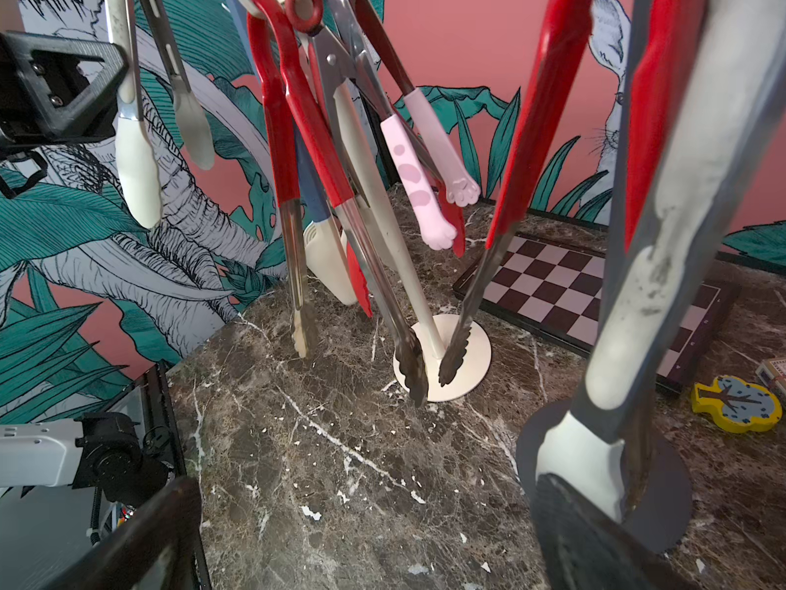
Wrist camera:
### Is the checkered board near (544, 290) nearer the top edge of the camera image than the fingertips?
yes

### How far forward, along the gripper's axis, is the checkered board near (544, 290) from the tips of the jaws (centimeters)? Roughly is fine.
35

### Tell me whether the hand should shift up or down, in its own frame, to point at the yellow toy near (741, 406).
down

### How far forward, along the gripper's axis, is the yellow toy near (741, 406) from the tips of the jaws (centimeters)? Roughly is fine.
17

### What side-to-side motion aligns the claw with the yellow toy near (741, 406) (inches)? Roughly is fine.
14 to the right

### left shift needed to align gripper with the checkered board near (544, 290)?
no

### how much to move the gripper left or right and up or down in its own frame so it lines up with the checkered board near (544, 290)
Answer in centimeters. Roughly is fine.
25 to the right, then 10 down

